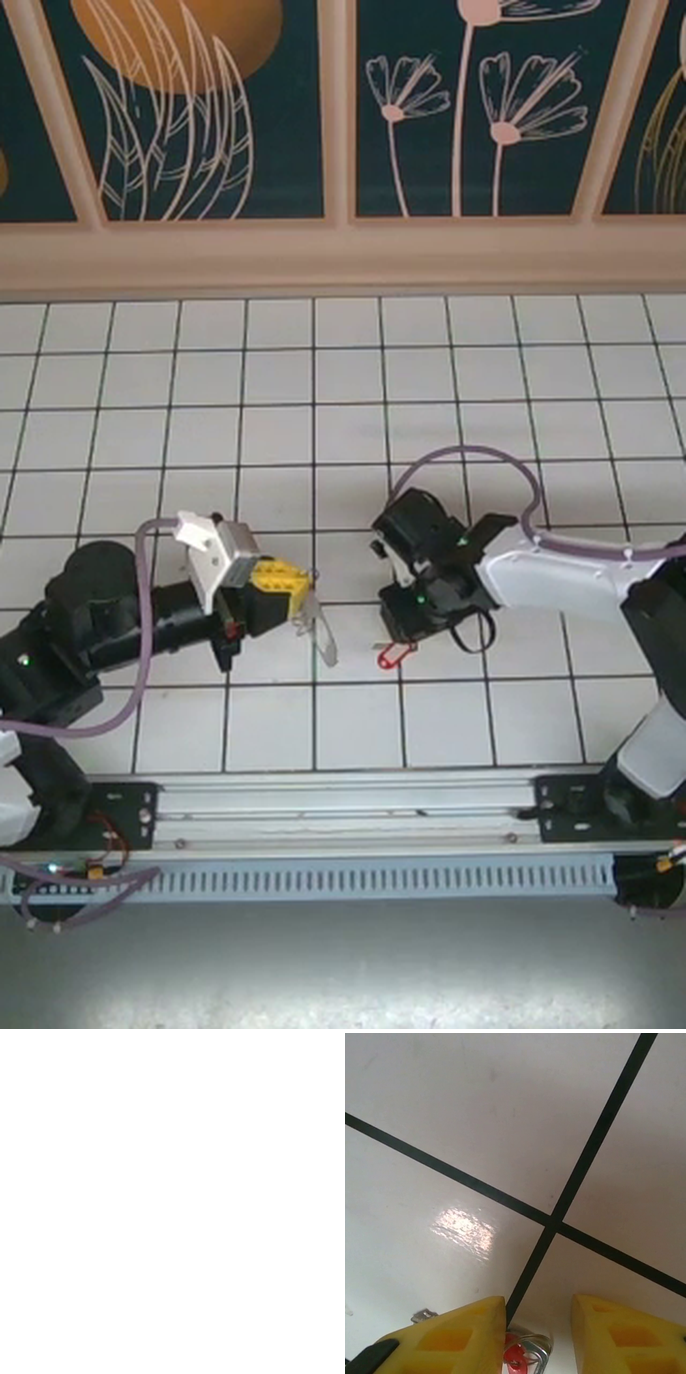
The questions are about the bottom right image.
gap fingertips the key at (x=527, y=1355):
0.8in.
